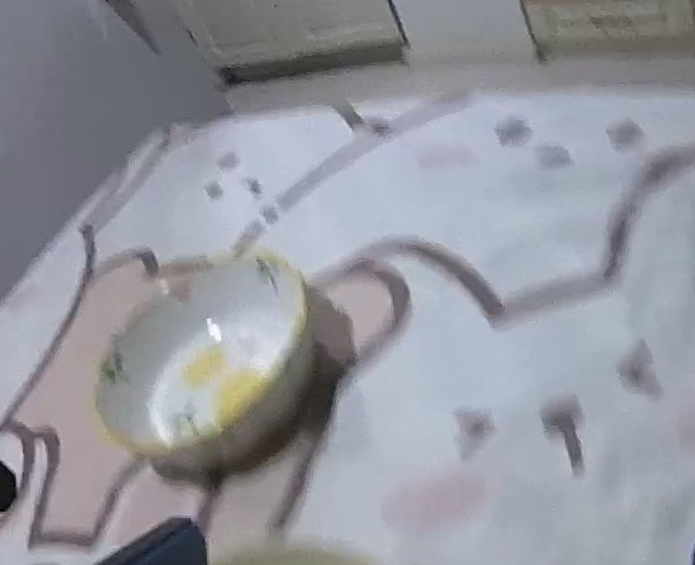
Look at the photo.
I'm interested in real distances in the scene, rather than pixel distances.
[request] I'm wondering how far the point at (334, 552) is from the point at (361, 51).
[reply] Around 98.1in
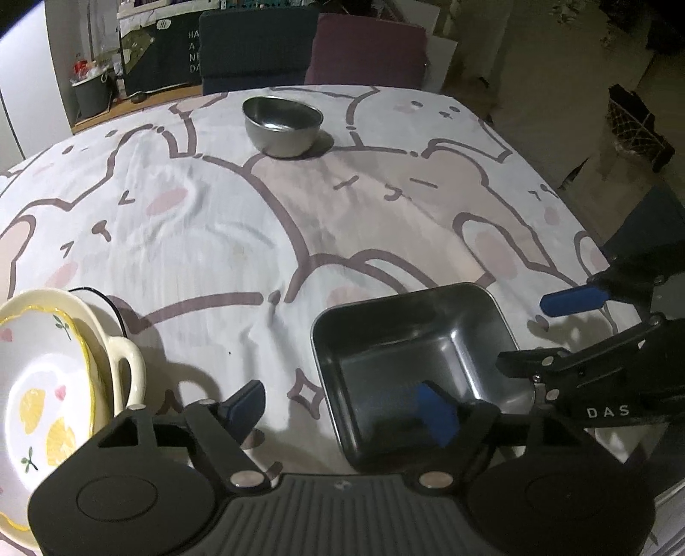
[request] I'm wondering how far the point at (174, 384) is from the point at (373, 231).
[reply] Around 8.7in
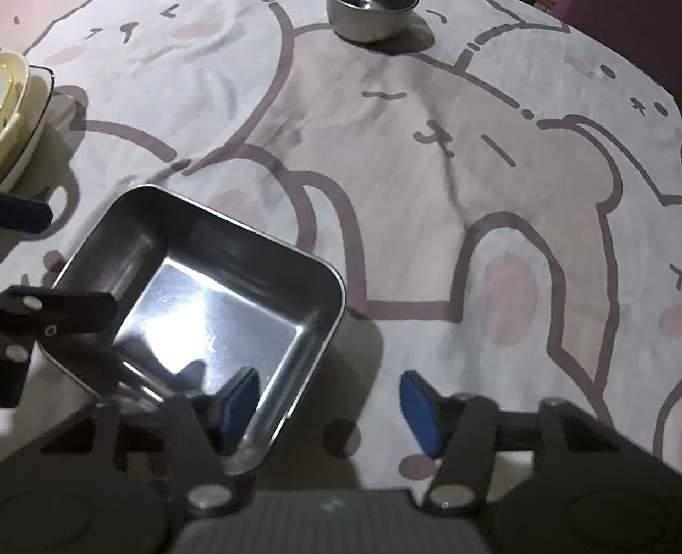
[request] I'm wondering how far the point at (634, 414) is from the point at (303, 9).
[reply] Around 18.1in
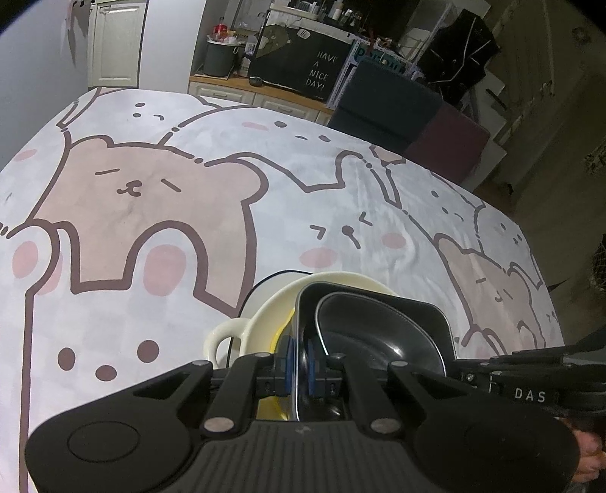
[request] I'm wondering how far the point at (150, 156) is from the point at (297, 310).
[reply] Around 13.1in
